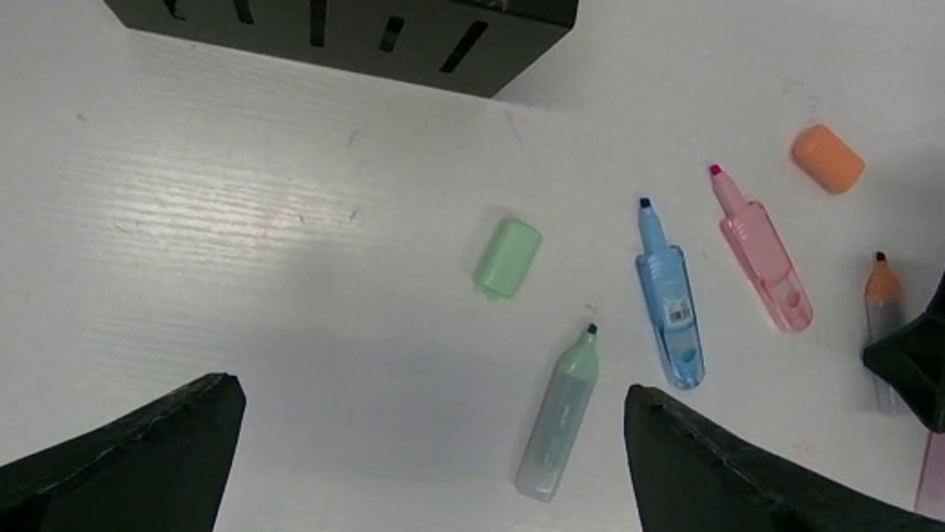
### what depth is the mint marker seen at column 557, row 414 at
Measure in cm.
40.4 centimetres.

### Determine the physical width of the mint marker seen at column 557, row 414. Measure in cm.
Looks like 2.6 centimetres.

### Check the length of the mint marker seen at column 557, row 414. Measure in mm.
Approximately 104 millimetres.

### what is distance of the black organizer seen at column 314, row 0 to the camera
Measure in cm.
Around 27.4 centimetres.

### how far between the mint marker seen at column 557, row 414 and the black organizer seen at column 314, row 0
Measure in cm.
Estimated: 24.7 centimetres.

